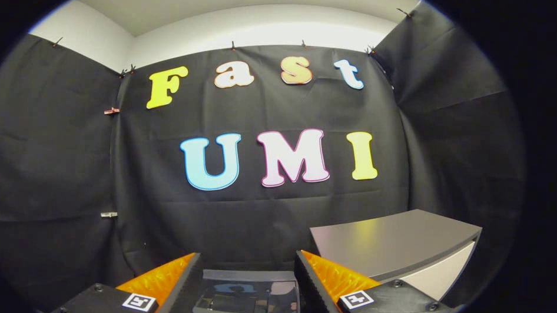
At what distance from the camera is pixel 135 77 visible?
1052 millimetres

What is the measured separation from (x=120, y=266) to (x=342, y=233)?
1.25 m

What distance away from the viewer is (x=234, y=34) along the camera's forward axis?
4.001 feet

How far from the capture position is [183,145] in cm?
95.5

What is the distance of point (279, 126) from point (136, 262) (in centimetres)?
127.0

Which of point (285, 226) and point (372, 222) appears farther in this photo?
point (285, 226)

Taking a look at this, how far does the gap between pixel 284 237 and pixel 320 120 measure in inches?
29.11

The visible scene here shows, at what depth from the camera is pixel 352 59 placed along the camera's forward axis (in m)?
1.18

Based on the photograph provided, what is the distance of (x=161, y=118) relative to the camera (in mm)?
983

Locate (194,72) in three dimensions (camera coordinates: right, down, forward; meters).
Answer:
(-0.523, -0.655, 1.073)

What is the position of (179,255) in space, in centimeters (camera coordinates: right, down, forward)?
(-52.8, 61.4, 81.8)

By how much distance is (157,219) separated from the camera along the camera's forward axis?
851mm

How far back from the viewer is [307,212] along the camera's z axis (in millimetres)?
923

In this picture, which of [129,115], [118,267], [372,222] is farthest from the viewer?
[129,115]

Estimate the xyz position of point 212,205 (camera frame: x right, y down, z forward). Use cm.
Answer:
(-32.9, 28.1, 89.5)

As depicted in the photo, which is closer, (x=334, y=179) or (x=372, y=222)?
(x=372, y=222)

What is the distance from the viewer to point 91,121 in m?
0.75

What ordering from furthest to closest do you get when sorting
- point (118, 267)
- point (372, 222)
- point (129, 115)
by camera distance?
point (129, 115) > point (118, 267) > point (372, 222)

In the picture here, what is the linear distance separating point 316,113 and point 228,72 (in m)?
0.61

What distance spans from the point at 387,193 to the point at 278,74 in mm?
1018

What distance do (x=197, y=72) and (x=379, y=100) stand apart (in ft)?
3.87

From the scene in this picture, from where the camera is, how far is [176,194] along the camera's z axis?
88.9 centimetres

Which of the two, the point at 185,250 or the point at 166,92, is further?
the point at 166,92
